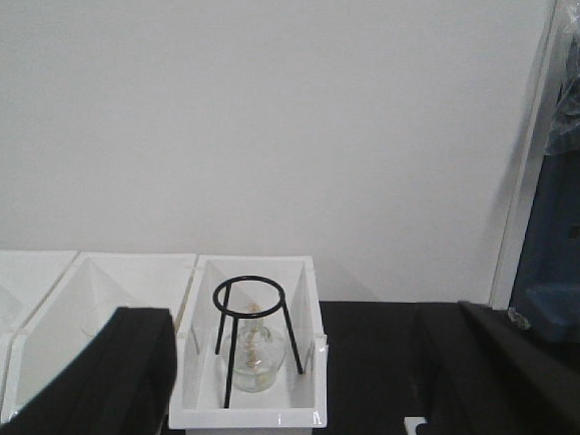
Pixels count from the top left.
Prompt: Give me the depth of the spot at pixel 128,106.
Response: 64.8 cm

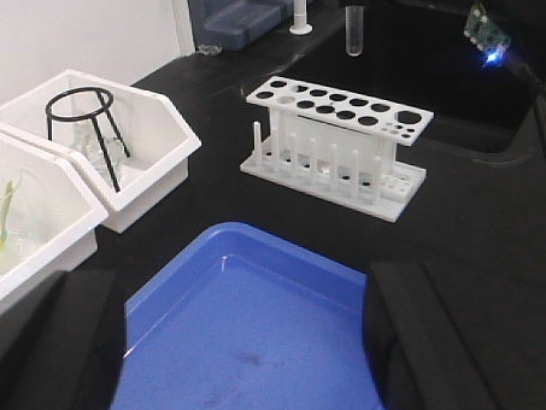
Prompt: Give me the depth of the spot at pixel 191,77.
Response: 100.6 cm

